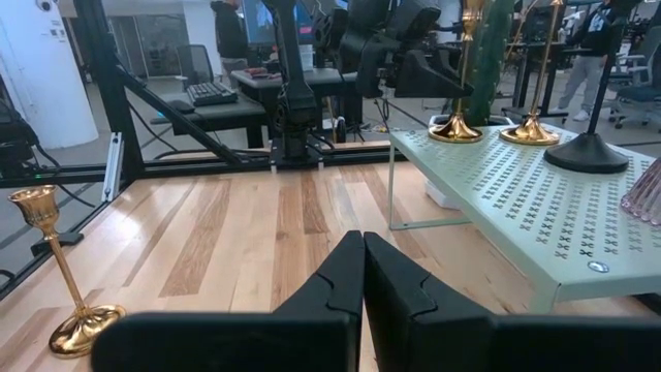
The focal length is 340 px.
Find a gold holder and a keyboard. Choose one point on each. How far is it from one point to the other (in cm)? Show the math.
Gold holder: at (76, 332), depth ≈ 34.0 cm
Keyboard: at (208, 93), depth ≈ 123.4 cm
Offset across the image ≈ 53.1 cm
Depth offset = 123.4 - 34.0 = 89.4 cm
Straight-line distance = sqrt(offset across the image^2 + depth offset^2) = sqrt(53.1^2 + 89.4^2) = 104.0 cm
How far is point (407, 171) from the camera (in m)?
0.735
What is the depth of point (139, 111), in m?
0.783
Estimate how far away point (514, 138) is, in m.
0.401
